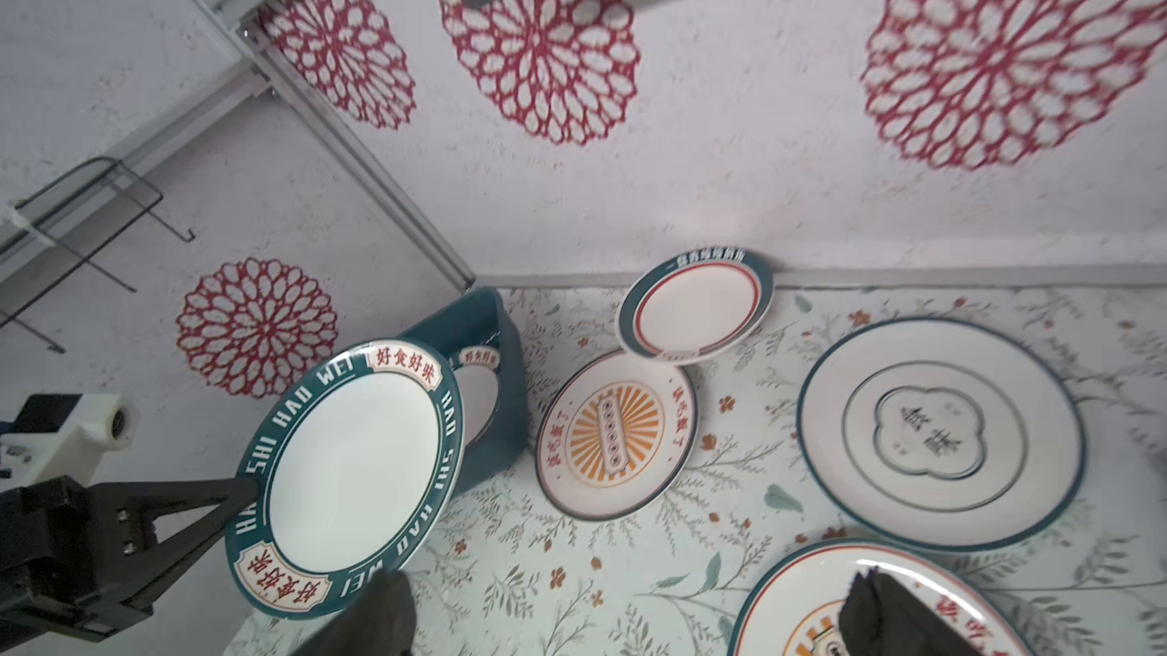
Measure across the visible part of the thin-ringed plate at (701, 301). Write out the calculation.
Real span ≈ 17.7 cm
Edge pixels: (621, 343), (769, 269)
Apparent span = √((769 - 621)² + (343 - 269)²) = 165 px
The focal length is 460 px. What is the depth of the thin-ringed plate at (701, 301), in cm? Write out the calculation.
Distance from the camera = focal length · real span / apparent span = 460 · 17.7 / 165 = 49.3 cm
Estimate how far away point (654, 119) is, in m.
0.45
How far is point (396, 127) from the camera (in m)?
0.60
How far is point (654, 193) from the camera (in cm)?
52.6
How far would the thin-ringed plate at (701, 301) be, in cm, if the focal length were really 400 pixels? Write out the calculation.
Distance from the camera = focal length · real span / apparent span = 400 · 17.7 / 165 = 42.9 cm
